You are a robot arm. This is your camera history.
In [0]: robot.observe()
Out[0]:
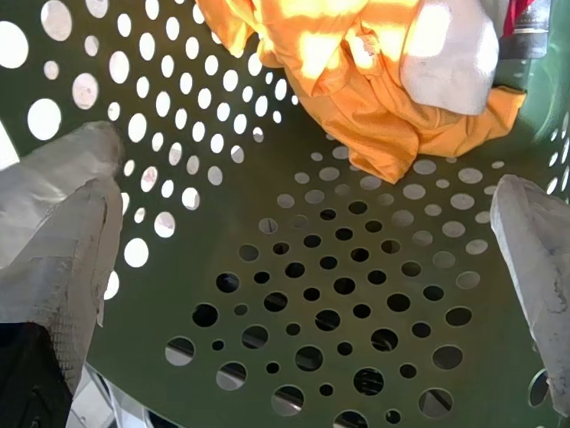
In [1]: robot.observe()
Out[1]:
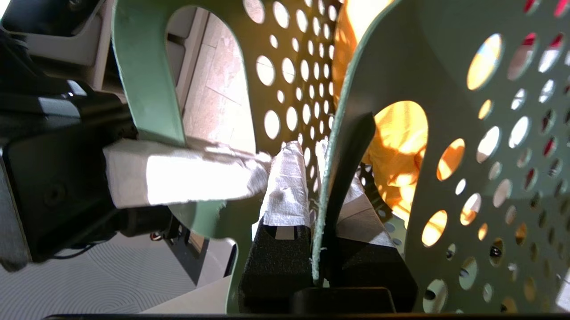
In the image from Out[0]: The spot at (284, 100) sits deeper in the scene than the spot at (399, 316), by 5.6 inches.
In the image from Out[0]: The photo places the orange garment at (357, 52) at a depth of 12.2 inches.
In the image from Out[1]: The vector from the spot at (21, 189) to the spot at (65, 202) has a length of 0.8 inches.
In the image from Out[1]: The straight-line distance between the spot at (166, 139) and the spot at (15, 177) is 2.2 inches.
